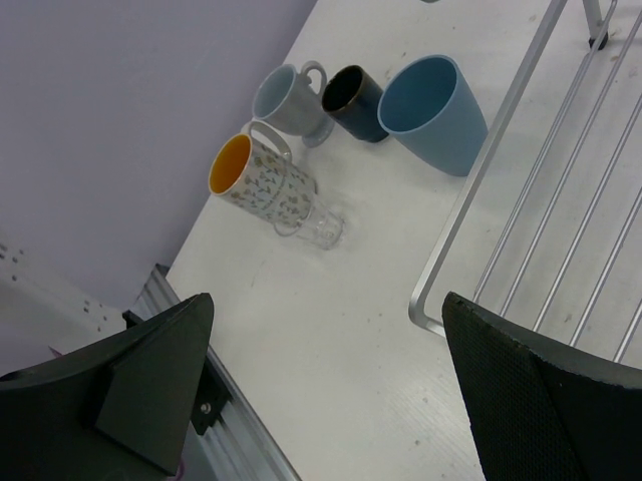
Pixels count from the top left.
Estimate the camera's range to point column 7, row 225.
0.628 meters
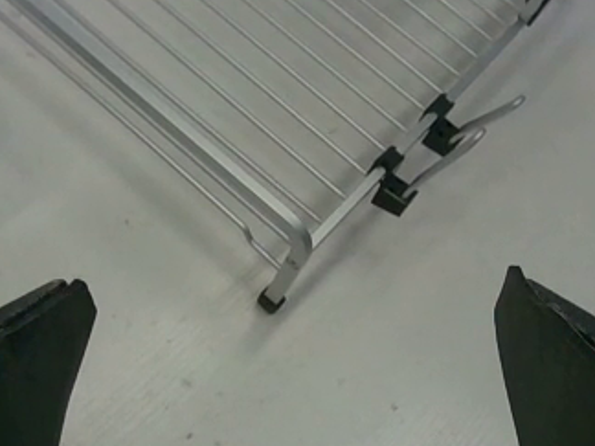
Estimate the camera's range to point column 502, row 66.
0.580 meters
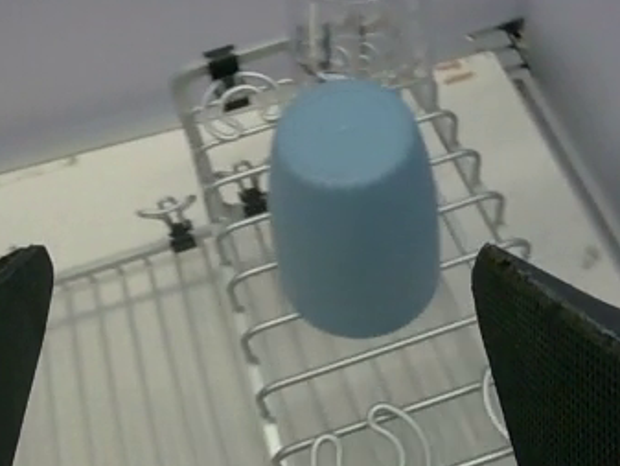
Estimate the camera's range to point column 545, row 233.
0.631 meters
